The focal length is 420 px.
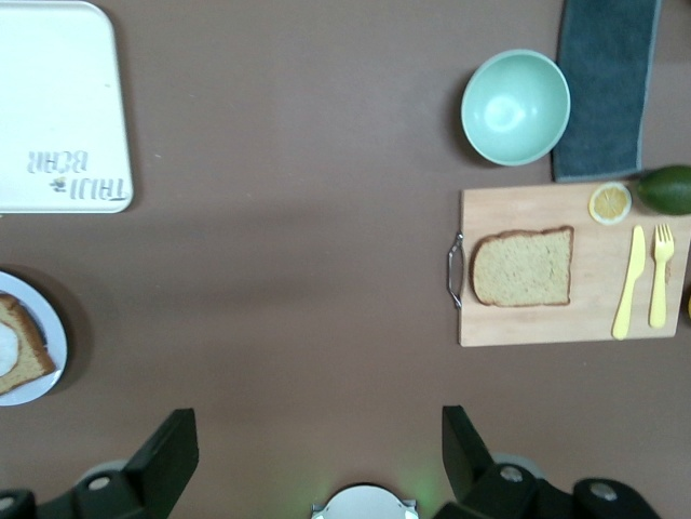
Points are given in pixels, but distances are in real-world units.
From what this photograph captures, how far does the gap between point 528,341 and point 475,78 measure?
38.6 centimetres

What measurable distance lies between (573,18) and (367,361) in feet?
1.787

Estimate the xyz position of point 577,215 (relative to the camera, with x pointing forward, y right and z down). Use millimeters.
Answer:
(585, 323, -64)

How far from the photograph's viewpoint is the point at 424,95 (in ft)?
1.817

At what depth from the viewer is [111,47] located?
535 mm

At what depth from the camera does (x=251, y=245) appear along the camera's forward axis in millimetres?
603

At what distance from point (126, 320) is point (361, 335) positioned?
35.7cm

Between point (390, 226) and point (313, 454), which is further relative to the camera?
point (313, 454)

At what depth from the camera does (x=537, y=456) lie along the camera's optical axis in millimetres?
693

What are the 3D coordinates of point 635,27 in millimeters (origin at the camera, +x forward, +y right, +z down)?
(531, 368, -299)

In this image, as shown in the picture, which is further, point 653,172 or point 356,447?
point 356,447

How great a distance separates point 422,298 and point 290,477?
380 mm

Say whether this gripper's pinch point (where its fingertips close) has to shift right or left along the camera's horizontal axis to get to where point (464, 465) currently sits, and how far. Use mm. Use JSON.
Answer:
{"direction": "right", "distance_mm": 44}

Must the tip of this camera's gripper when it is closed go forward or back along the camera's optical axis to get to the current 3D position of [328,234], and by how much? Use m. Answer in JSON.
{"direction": "forward", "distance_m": 0.436}

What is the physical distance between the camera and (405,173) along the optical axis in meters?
0.580

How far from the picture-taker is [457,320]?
0.633m

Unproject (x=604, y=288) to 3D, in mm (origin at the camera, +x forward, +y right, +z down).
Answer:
(612, 378, 40)

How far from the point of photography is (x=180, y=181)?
0.581m

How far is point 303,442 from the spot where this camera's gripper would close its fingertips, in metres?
0.576

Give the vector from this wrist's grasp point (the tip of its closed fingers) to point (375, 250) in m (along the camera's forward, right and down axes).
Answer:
(0.442, 0.050, -0.075)

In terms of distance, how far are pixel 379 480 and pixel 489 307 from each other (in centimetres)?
35.0

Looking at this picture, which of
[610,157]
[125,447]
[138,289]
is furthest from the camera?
[125,447]

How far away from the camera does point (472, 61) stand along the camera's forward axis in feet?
1.784

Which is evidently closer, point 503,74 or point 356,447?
point 503,74

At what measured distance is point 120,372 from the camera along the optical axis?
25.72 inches

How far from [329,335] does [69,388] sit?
1.401ft

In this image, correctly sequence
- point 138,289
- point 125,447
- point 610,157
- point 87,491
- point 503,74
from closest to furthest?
1. point 87,491
2. point 503,74
3. point 610,157
4. point 138,289
5. point 125,447
